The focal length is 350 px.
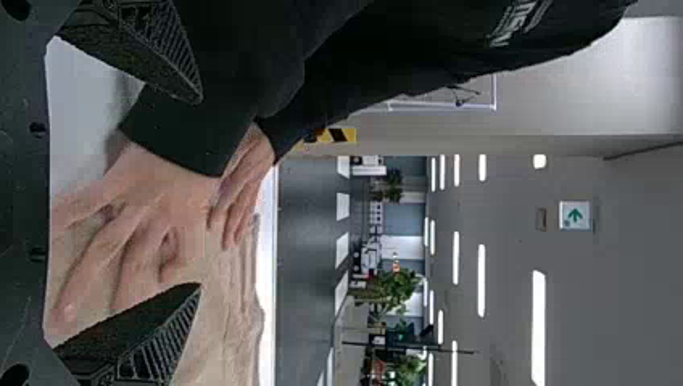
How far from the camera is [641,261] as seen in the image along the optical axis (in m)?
2.304

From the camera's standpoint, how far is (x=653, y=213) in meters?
2.213

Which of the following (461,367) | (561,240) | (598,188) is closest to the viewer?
(598,188)

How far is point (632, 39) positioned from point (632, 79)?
0.755 ft

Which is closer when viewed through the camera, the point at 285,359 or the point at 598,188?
the point at 598,188

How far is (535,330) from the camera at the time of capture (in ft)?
12.472

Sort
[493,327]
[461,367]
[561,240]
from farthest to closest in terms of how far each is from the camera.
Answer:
1. [461,367]
2. [493,327]
3. [561,240]

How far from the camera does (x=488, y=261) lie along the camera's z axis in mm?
5907

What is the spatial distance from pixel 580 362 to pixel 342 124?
295.9 cm

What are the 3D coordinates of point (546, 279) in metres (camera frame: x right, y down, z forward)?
(2.194, 0.939, 3.703)

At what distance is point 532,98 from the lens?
79.47 inches

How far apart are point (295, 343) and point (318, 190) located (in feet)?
6.788

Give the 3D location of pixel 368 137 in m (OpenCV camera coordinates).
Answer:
(0.164, -0.337, 2.175)

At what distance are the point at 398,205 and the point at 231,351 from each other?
8.323m

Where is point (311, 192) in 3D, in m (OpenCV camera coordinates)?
(-0.399, 0.009, 4.650)

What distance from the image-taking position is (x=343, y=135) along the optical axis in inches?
86.46

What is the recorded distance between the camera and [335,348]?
21.470 ft

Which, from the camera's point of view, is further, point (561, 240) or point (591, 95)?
point (561, 240)

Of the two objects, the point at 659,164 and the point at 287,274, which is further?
the point at 287,274

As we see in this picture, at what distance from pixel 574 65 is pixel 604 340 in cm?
214.1

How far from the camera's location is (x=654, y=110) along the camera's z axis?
191.8cm

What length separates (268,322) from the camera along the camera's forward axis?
2.004 feet

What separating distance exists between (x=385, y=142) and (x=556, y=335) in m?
2.836
